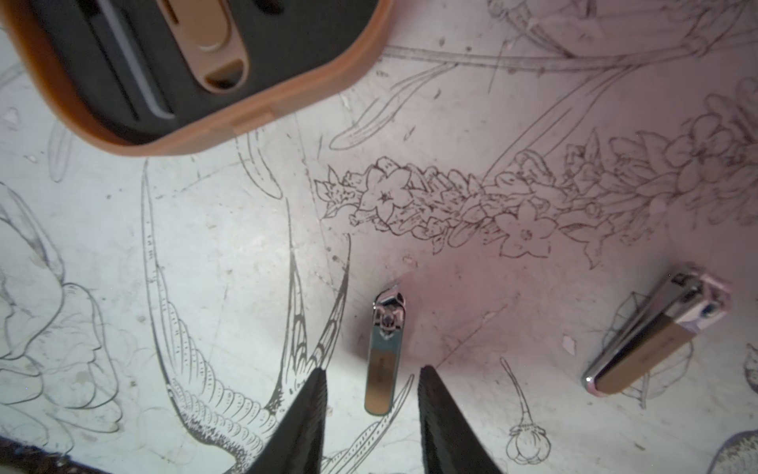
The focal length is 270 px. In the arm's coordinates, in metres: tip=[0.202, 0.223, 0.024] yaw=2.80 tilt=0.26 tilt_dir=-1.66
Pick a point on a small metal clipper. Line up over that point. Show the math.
Small metal clipper: pixel (383, 352)
Spot straight below the gripper: (376, 362)
Offset right in the image: about 0.003 m
Offset up in the image: about 0.004 m
Image right, in the arm's axes = (cos(yaw), sin(yaw)) = (cos(2.80), sin(2.80)) = (-0.942, 0.335)
Image up, in the arm's axes = (-sin(yaw), cos(yaw)) = (-0.335, -0.942)
Move = offset right * image right + offset up * image up = 0.003 * (-0.942, 0.335) + 0.004 * (-0.335, -0.942) = (-0.004, -0.003) m
Target = tip + move = (0.202, 0.223) + (-0.004, -0.003) = (0.198, 0.220) m
Length of the move = sqrt((-0.004)^2 + (-0.003)^2) = 0.005 m
Already lined up (within 0.02 m)? 0.005 < 0.02, so yes
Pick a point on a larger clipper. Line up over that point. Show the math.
Larger clipper: pixel (651, 336)
Spot straight below the gripper: (376, 362)
Offset right in the image: about 0.097 m
Offset up in the image: about 0.016 m
Image right, in the arm's axes = (cos(yaw), sin(yaw)) = (cos(2.80), sin(2.80)) = (-0.942, 0.335)
Image up, in the arm's axes = (-sin(yaw), cos(yaw)) = (-0.335, -0.942)
Move = offset right * image right + offset up * image up = 0.097 * (-0.942, 0.335) + 0.016 * (-0.335, -0.942) = (-0.097, 0.017) m
Target = tip + move = (0.202, 0.223) + (-0.097, 0.017) = (0.105, 0.240) m
Length of the move = sqrt((-0.097)^2 + 0.017^2) = 0.098 m
Already lined up (within 0.02 m)? 0.098 >= 0.02, so no
